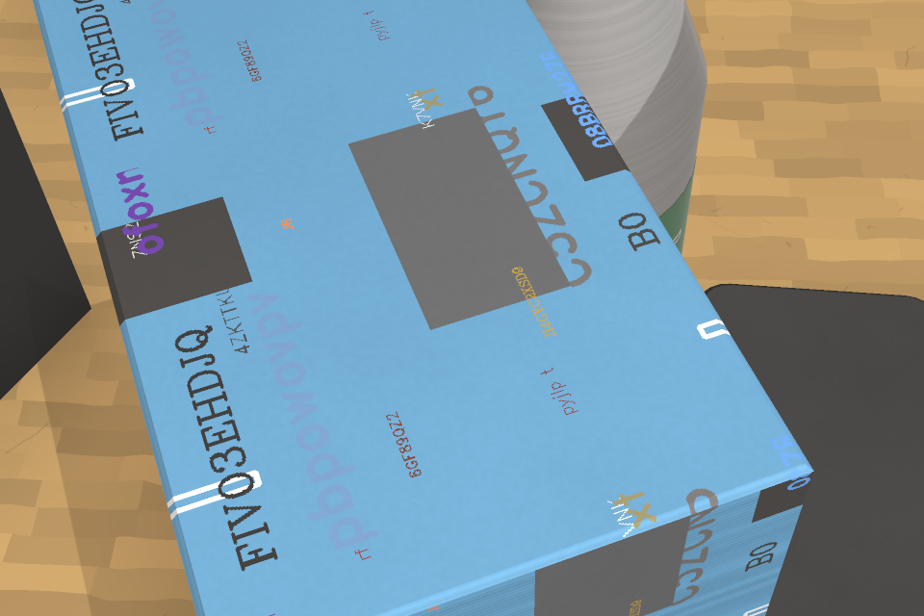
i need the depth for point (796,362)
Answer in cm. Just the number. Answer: 39.8
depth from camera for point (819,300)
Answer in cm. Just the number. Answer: 41.1
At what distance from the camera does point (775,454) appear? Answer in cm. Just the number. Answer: 13.7
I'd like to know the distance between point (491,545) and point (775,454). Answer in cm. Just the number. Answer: 3.0
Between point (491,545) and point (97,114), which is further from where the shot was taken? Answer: point (97,114)
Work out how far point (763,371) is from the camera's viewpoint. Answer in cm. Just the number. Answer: 39.6
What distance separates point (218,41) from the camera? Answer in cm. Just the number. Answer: 17.7
